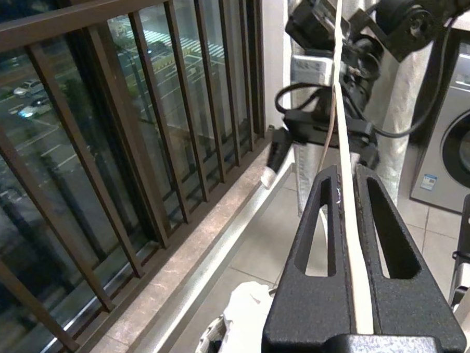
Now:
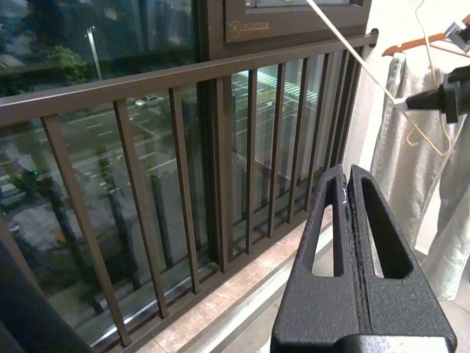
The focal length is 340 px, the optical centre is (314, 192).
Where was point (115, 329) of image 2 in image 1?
[55, 339]
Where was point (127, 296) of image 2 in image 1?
[60, 301]
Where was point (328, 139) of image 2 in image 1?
[244, 86]
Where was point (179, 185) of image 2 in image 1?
[82, 165]
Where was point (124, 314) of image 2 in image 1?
[61, 321]
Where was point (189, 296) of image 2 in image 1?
[134, 281]
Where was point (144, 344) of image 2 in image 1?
[96, 343]
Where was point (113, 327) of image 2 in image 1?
[53, 337]
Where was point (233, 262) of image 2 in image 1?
[174, 235]
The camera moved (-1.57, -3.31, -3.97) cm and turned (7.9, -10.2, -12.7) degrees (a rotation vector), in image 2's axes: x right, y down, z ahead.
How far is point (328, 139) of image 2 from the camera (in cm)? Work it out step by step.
In image 1: (244, 86)
Lens distortion: small
With the camera's turn undone = (244, 86) rotated by (-7.9, 10.2, 12.7) degrees = (325, 131)
Parallax in y = 131 - 139 = -8 px, too small to triangulate
Depth ≈ 154.5 cm
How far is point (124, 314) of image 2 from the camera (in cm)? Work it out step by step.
In image 1: (61, 321)
Lens distortion: small
With the camera's turn undone = (61, 321) rotated by (-7.9, 10.2, 12.7) degrees = (111, 309)
Parallax in x = 111 - 124 = -13 px
Pixels from centre = 111 - 314 = -203 px
Depth = (focal length · move right - pixels from centre · move ahead) / parallax = (340 · (-1.57) - (-203) · (-3.97)) / (-13) = (-533.8 - 805.91) / (-13) = -1339.71 / (-13) = 103.1 cm
